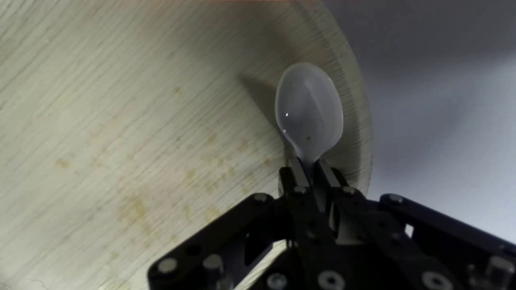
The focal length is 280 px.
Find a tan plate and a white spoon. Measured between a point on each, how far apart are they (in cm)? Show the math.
Tan plate: pixel (153, 112), depth ≈ 17.6 cm
White spoon: pixel (310, 106), depth ≈ 16.4 cm
Gap in the image plane ≈ 9.8 cm
Depth gap = 17.6 − 16.4 = 1.2 cm
Distance = √(gap in the image plane² + depth gap²) = √(9.8² + 1.2²) = 9.9 cm
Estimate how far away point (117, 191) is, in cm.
18.3
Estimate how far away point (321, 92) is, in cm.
16.1
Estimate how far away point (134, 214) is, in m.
0.185
